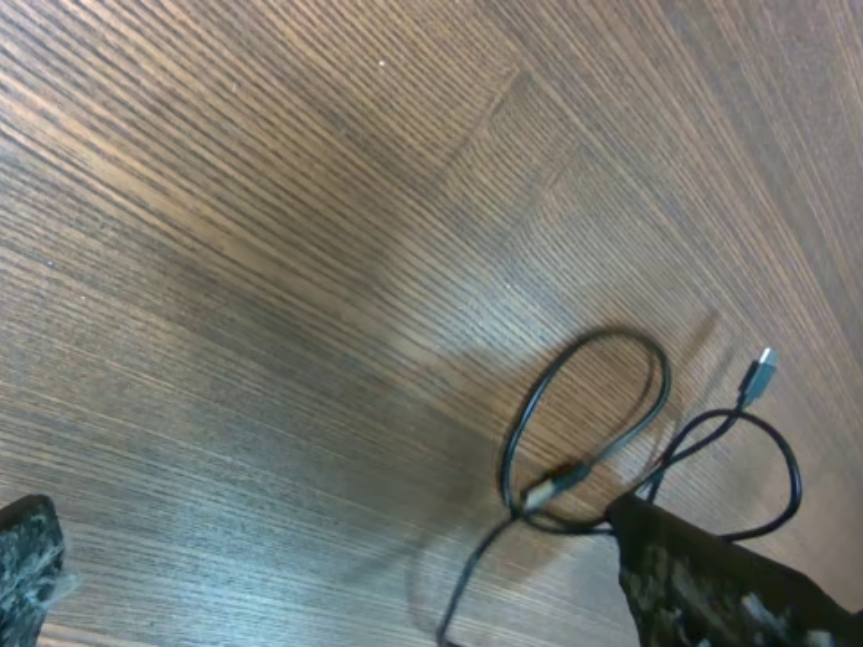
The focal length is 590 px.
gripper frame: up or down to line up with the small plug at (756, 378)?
Down.
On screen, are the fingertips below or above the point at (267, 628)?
Above.
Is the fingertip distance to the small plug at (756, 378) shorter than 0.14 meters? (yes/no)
No.
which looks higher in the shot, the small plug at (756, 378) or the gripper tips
The small plug at (756, 378).
